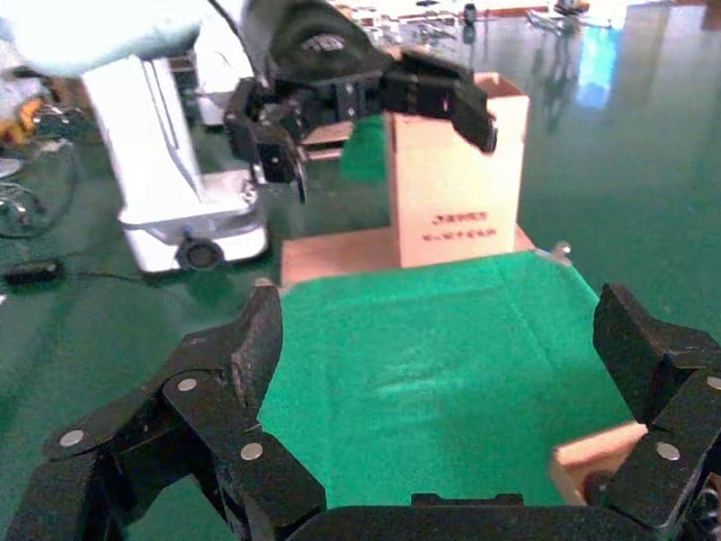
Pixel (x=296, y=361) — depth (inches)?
31.3 in

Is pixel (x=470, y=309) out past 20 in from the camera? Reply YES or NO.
YES

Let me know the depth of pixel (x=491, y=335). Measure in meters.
0.793 m

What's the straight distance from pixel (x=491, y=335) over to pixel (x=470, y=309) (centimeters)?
7.7 cm

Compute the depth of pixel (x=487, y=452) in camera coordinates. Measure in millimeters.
610 mm

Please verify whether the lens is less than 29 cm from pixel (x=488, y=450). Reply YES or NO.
NO

